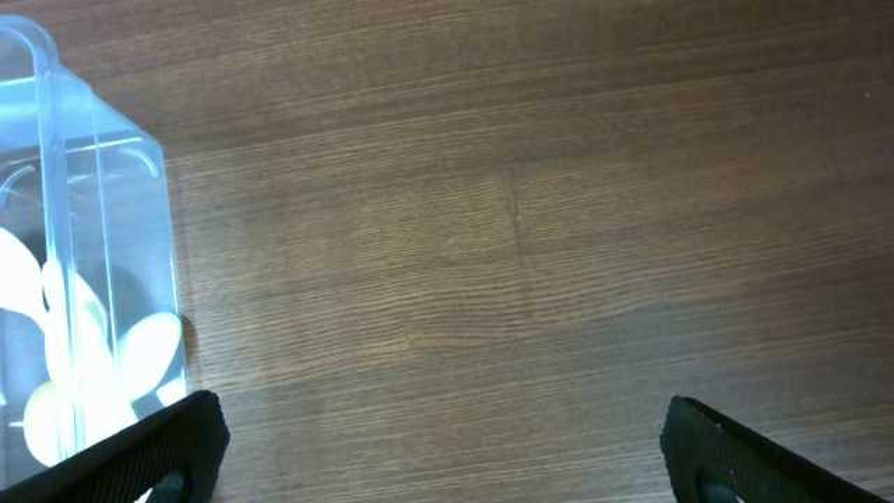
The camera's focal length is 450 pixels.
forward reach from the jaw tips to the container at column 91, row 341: 5.0 in
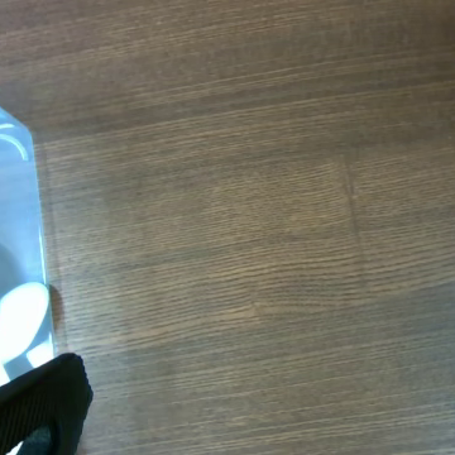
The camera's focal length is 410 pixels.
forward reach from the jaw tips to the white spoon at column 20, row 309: 5.4 in
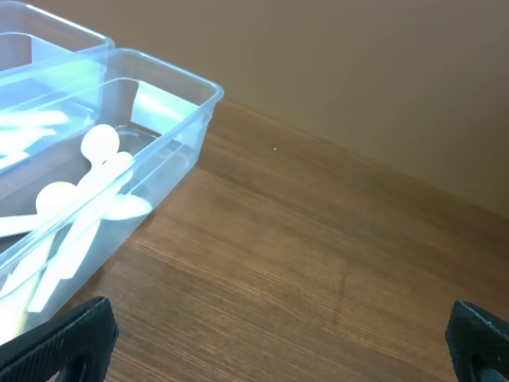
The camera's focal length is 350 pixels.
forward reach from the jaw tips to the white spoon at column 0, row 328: 3.1 in
